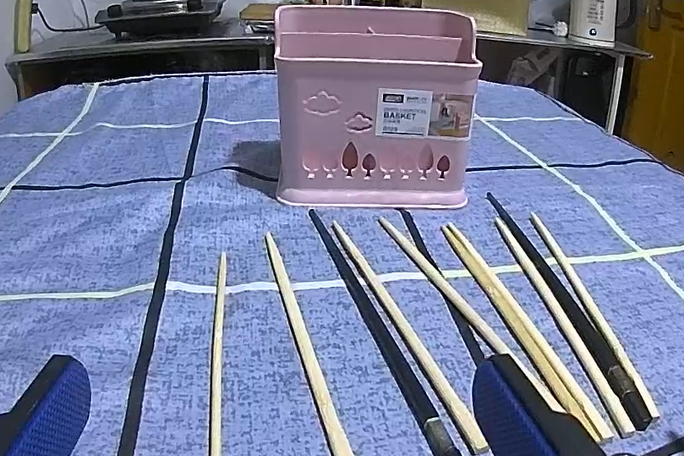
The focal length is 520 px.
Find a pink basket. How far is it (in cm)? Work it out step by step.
Position in the image: (375, 87)
Edges: (279, 104), (472, 108)
Apparent size = √((472 - 279)² + (108 - 104)²) = 193 px
True size ≈ 13.8 cm
Depth = focal length × true size / apparent size = 520 × 13.8 / 193 = 37.2 cm
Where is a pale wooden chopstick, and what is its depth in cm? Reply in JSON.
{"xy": [577, 286], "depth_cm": 27.7}
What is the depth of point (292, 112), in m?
0.359
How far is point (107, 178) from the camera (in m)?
0.434
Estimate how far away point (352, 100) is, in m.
0.350
